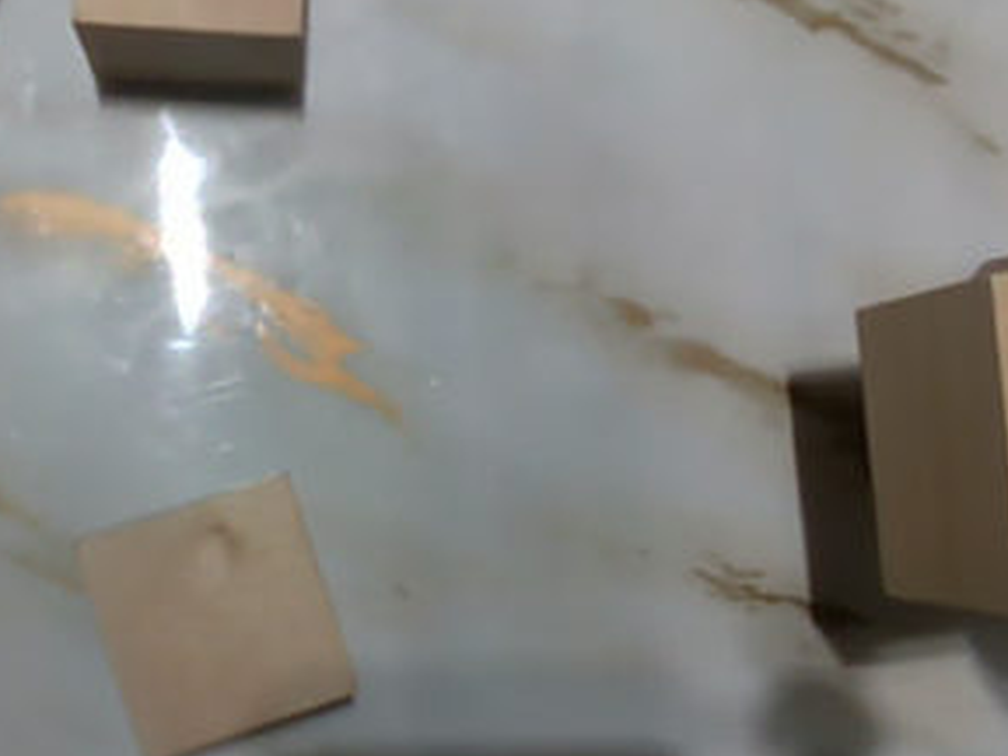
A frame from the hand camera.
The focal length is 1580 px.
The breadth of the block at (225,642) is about 0.05 m.
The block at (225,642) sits 0.34 m from the camera.
